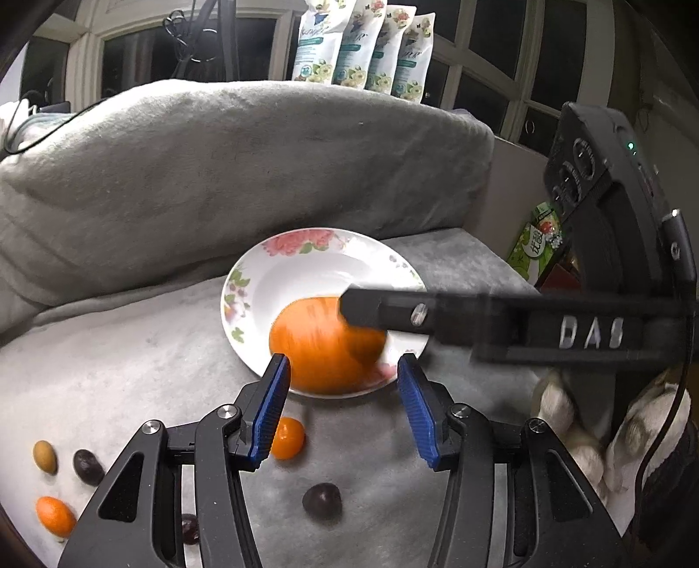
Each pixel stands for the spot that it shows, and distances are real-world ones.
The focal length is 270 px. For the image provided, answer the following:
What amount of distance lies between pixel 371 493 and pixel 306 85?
1.094 ft

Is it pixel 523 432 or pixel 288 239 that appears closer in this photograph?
pixel 523 432

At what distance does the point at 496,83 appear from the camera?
107.2 cm

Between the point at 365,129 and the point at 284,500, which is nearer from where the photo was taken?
the point at 284,500

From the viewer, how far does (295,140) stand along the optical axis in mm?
217

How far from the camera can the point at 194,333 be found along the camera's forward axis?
0.208 meters

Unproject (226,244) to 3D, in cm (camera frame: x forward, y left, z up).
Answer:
(24.7, 11.7, 4.5)

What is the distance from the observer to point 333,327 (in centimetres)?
13.4

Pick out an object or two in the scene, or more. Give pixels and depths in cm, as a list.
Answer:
- floral plate (306, 262): 27.7 cm
- grey-covered cushion (131, 372): 16.4 cm

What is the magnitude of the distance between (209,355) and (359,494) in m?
0.155

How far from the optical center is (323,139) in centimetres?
23.1

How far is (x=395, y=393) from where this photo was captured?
0.646 ft

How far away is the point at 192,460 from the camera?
6.1cm

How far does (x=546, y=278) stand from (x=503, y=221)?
265 mm

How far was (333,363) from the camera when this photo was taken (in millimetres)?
130

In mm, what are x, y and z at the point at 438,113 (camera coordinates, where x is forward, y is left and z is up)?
(279, -122, 230)

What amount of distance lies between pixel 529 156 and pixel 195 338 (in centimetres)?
67.9

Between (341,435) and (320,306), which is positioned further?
(341,435)
